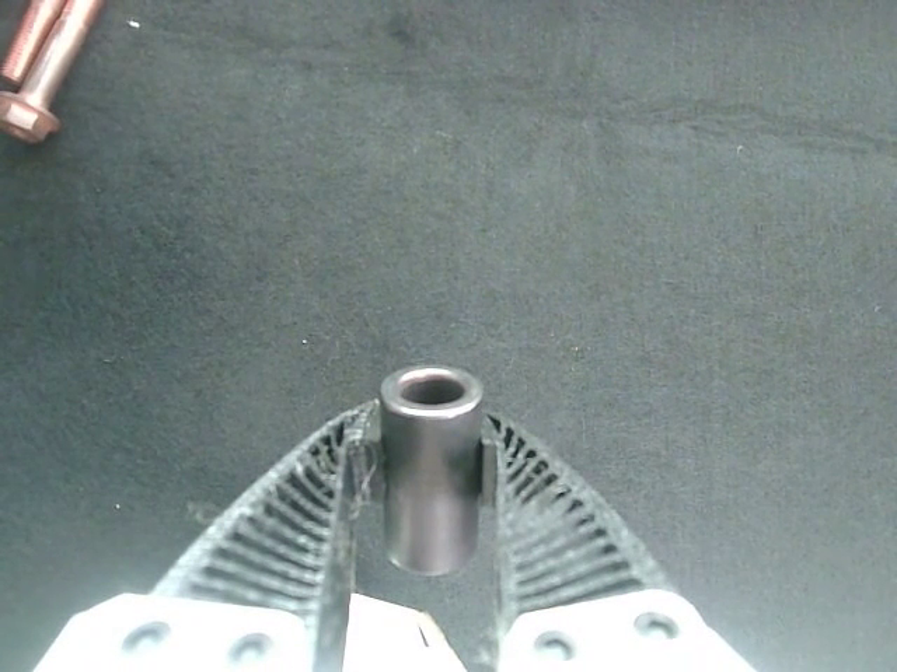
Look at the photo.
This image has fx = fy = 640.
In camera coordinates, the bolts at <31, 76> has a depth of 23.3 centimetres.
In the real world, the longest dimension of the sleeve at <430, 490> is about 4.3 centimetres.
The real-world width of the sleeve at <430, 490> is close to 2.0 centimetres.
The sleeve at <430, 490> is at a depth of 12.2 centimetres.
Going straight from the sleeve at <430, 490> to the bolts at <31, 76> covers 22.2 centimetres.
